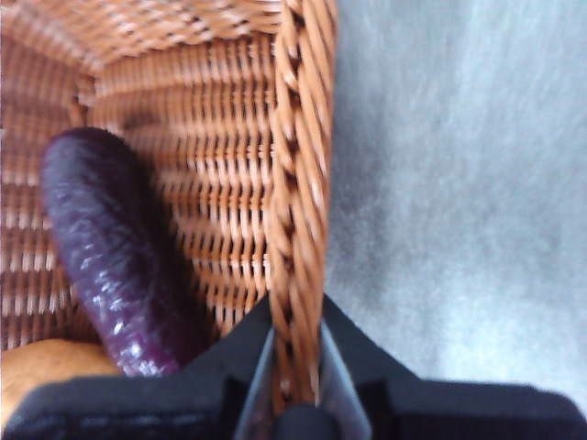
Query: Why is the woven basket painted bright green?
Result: The woven basket isn't green; it's an orange-brown colour.
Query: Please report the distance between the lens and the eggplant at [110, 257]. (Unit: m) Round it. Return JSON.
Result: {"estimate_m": 0.15}
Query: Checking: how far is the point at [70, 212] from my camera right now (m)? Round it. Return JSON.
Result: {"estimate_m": 0.16}
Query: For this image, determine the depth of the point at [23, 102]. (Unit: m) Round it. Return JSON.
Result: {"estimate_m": 0.20}
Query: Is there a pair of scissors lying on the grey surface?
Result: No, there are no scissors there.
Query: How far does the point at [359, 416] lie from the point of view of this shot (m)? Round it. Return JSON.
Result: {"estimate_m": 0.07}
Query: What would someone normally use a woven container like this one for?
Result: Holding or carrying things
